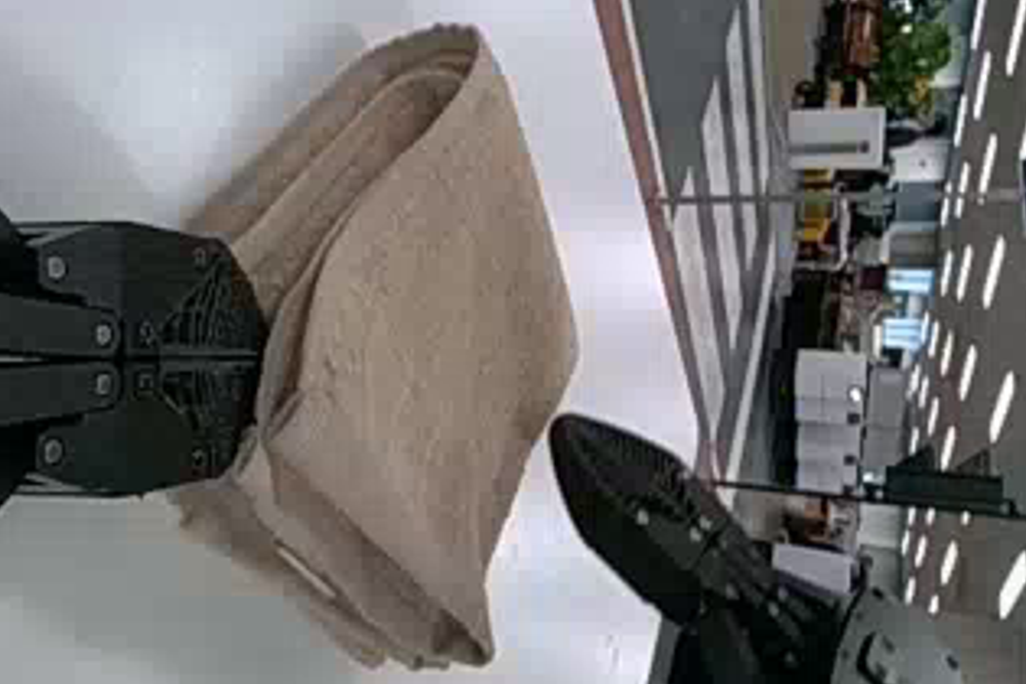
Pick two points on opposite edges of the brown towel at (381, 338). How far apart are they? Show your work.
Actual size ≈ 22.0 cm
Edges: (355, 654), (406, 41)
Apparent size = √((406 − 355)² + (654 − 41)²) = 615 px
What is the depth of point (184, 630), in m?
0.216
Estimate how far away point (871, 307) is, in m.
8.401
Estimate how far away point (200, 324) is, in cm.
16.2
